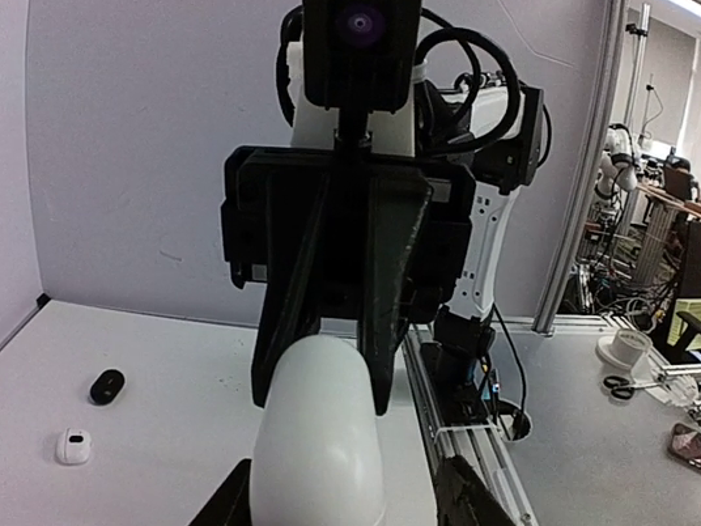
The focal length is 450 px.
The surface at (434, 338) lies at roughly 0.64 meters from the camera.
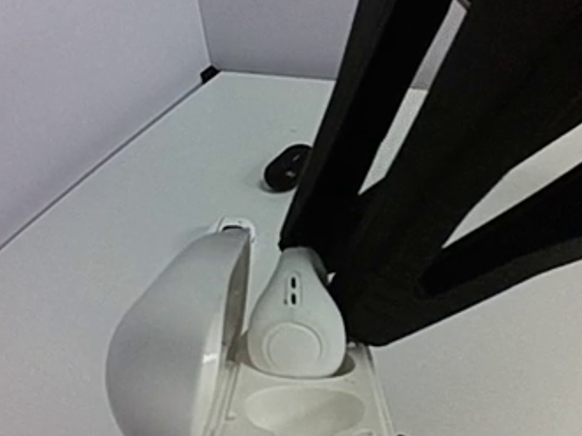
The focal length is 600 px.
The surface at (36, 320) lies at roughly 0.49 meters from the camera.
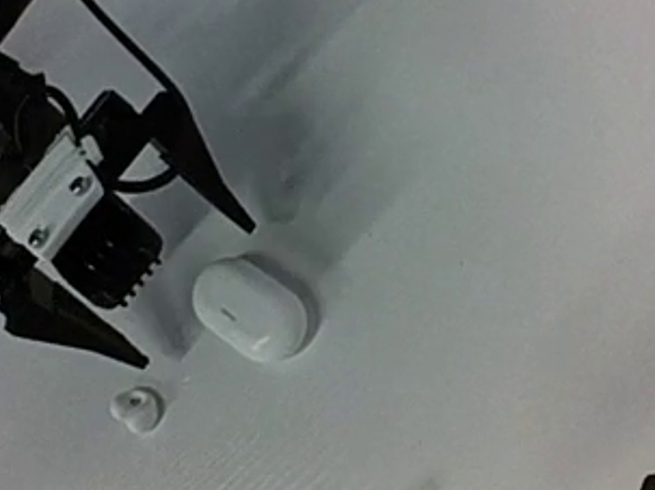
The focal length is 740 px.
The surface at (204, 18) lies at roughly 0.48 meters from the camera.
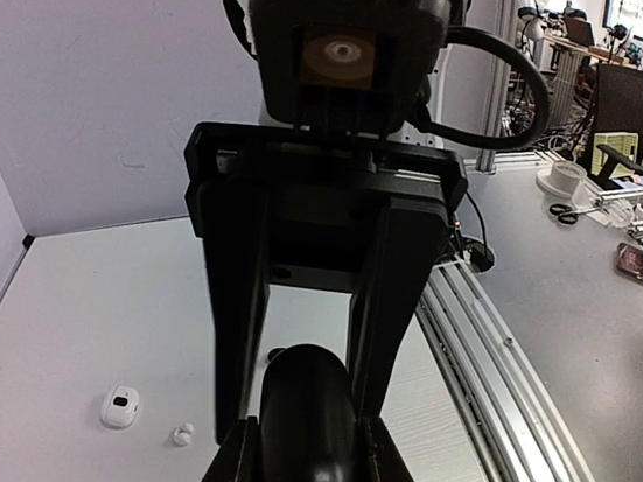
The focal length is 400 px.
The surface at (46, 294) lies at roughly 0.57 meters from the camera.
